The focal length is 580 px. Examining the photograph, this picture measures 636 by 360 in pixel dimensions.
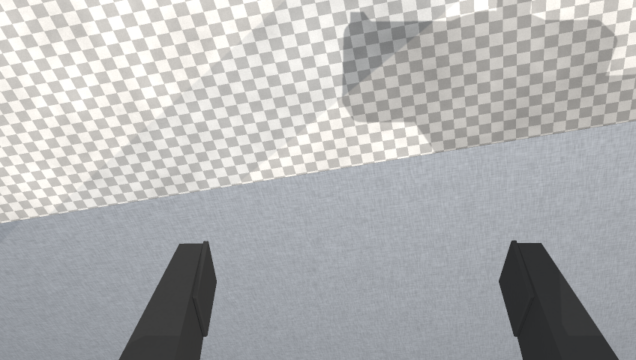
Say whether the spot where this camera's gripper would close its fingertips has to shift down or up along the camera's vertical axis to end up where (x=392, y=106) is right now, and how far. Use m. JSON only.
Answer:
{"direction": "up", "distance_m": 0.080}

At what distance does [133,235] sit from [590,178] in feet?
4.135

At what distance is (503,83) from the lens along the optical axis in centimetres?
45.2

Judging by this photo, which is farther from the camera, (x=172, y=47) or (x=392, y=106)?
(x=392, y=106)

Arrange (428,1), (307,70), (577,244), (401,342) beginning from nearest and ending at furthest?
(428,1)
(307,70)
(577,244)
(401,342)

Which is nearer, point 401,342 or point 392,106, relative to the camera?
point 392,106

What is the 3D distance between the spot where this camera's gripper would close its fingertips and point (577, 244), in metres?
1.692

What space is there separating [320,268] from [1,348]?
1192 millimetres

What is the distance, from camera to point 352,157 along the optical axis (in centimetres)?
50.0

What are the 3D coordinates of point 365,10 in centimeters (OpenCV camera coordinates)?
(3.4, -12.2, 41.5)

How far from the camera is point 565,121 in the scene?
475 mm

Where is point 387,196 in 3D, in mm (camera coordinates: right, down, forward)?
(187, 45, 1548)

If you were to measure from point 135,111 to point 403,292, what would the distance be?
145.8 centimetres

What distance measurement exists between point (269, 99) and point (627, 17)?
10.71 inches

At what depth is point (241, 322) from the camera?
75.15 inches

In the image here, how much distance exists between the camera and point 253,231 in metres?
1.635

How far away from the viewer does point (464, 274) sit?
1.748 meters

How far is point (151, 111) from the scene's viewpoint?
0.471 m

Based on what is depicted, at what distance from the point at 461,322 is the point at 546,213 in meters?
0.521

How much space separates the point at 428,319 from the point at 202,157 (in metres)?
1.542

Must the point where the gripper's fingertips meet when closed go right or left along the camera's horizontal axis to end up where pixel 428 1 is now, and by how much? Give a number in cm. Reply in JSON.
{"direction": "right", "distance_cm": 6.8}

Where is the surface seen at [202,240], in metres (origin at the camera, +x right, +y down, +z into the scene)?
(-0.332, 0.174, 1.660)

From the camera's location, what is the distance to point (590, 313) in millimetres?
1870

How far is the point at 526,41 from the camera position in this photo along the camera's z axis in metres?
0.429

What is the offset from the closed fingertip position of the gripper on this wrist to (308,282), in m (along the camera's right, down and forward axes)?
(-0.039, 0.295, 1.627)

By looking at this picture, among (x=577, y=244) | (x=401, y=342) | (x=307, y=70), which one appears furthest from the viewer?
(x=401, y=342)

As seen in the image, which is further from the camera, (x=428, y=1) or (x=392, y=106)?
(x=392, y=106)
